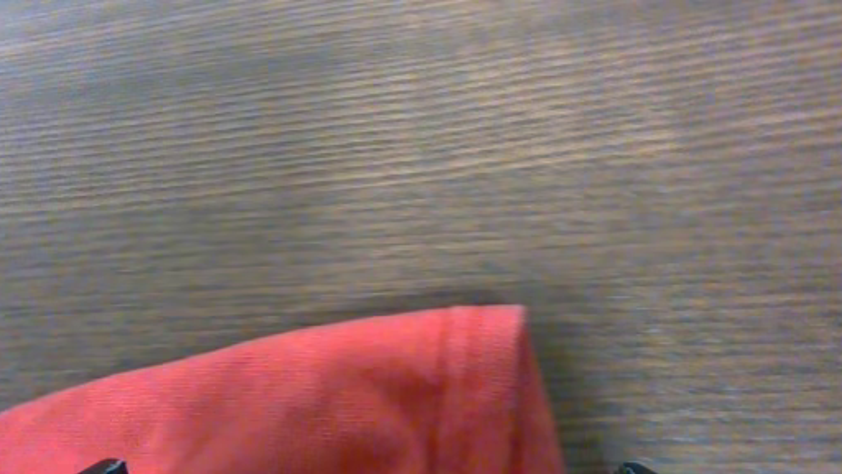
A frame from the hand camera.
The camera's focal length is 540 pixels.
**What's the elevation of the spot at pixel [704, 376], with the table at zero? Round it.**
Approx. 0.00 m.

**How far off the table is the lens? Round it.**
Approx. 0.11 m.

